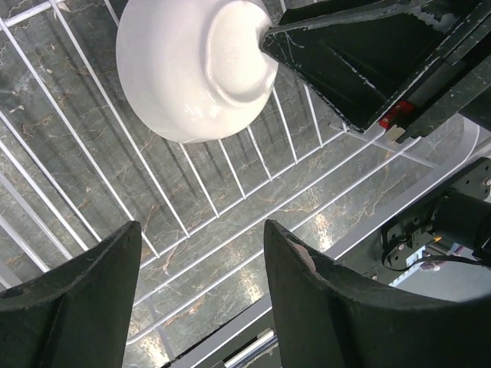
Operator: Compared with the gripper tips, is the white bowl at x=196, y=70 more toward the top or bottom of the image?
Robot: top
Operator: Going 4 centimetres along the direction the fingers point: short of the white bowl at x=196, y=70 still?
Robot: yes
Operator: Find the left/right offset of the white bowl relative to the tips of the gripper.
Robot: left by 0.2 centimetres
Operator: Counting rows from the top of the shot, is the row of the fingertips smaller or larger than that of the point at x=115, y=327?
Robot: smaller
